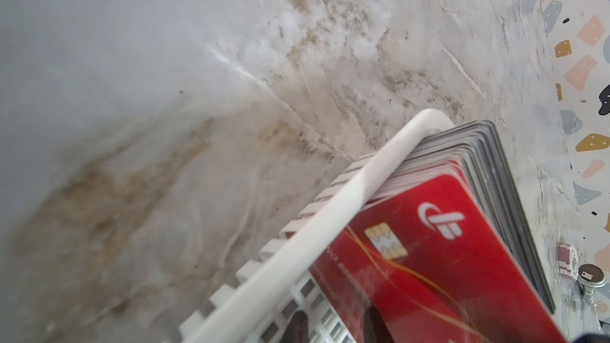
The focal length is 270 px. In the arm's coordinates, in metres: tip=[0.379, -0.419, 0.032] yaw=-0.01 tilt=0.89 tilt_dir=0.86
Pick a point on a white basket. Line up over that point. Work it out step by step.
White basket: pixel (331, 214)
Spot straight below the gripper: (319, 316)
Error right in the picture ≈ -0.023 m, ignoring height (the point only appears right of the landing spot because of the viewpoint)
Error up in the picture ≈ 0.035 m
Picture right, in the arm's axes = (cos(yaw), sin(yaw)) = (cos(-0.01), sin(-0.01)) = (1.000, -0.010)
Picture up, in the arm's axes = (-sin(yaw), cos(yaw)) = (0.010, 1.000)
Move = error right × picture right + error up × picture up = -0.023 × (1.000, -0.010) + 0.035 × (0.010, 1.000) = (-0.023, 0.035) m
Target = tip + move = (0.379, -0.419) + (-0.023, 0.035) = (0.356, -0.384) m
Length of the move = √((-0.023)² + 0.035²) = 0.042 m
Already lined up (within 0.02 m)? 0.042 ≥ 0.02, so no
